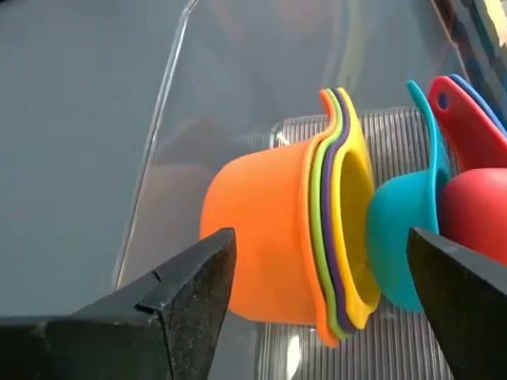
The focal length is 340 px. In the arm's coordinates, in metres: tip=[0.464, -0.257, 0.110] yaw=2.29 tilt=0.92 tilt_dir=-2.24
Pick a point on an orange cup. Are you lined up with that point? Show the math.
Orange cup: pixel (262, 243)
Spot straight below the gripper: (331, 246)
Error right in the image: about -0.025 m
Error up in the image: about 0.005 m
Image right, in the arm's axes = (cos(yaw), sin(yaw)) = (cos(2.29), sin(2.29)) = (-0.659, 0.752)
Image up, in the arm's axes = (-sin(yaw), cos(yaw)) = (-0.752, -0.659)
Move = error right * image right + error up * image up = -0.025 * (-0.659, 0.752) + 0.005 * (-0.752, -0.659) = (0.013, -0.022) m
Goal = tip + move = (0.464, -0.257) + (0.013, -0.022) = (0.477, -0.279) m
Length of the move = sqrt(0.013^2 + (-0.022)^2) = 0.026 m
Lined up (within 0.02 m)? 0.026 >= 0.02, so no
